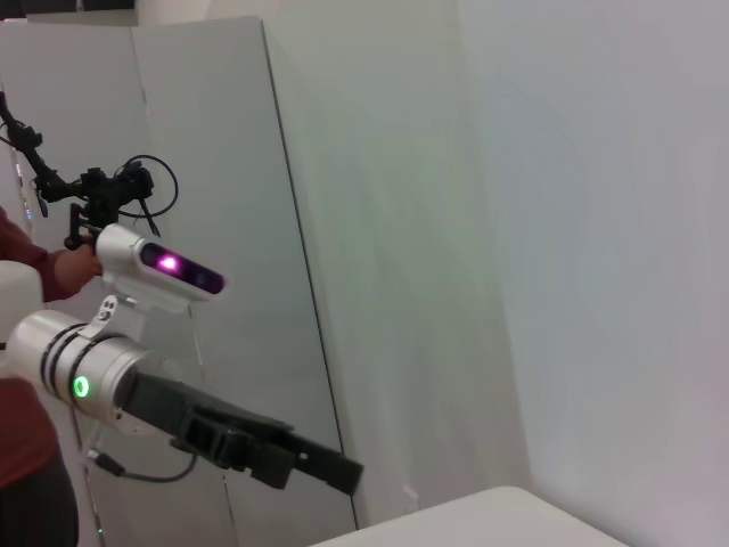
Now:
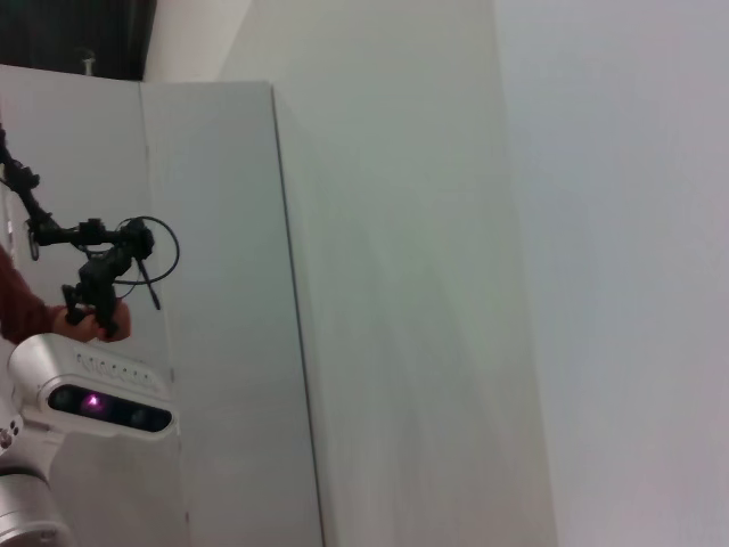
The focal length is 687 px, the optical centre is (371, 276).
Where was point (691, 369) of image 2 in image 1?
[619, 313]
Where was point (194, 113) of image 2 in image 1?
[186, 54]
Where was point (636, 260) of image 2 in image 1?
[576, 217]
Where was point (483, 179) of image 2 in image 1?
[461, 122]
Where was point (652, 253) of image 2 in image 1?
[587, 212]
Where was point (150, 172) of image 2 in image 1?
[150, 117]
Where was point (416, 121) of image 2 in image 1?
[398, 63]
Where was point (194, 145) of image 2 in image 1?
[189, 86]
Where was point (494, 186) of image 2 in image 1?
[472, 129]
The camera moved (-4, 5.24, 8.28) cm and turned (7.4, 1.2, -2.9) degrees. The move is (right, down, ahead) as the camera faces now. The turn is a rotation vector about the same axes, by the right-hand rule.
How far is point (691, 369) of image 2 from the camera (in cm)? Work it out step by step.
Same point in image 1: (619, 313)
Lens distortion: small
Corrected for the turn = (619, 313) rotated by (-7.4, -1.2, 2.9) degrees = (602, 415)
Shift in x = 602 − 691 = -89 px
Pixels from centre = 602 − 371 = 231 px
Depth = (focal length × move right − pixels from centre × move ahead) ÷ shift = (687 × (-4) − 231 × 8.28) ÷ (-89) = (-2748 − 1912.68) ÷ (-89) = -4660.68 ÷ (-89) = 52.4 cm
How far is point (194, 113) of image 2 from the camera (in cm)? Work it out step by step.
Same point in image 1: (186, 54)
Lens distortion: small
Corrected for the turn = (186, 54) rotated by (-7.4, -1.2, 2.9) degrees = (186, 139)
Shift in y = 139 − 113 = 26 px
Pixels from centre = 139 − 276 = -137 px
Depth = (focal length × move down − pixels from centre × move ahead) ÷ shift = (687 × 5.24 − (-137) × 8.28) ÷ 26 = (3599.88 − (-1134.36)) ÷ 26 = 4734.24 ÷ 26 = 182.1 cm
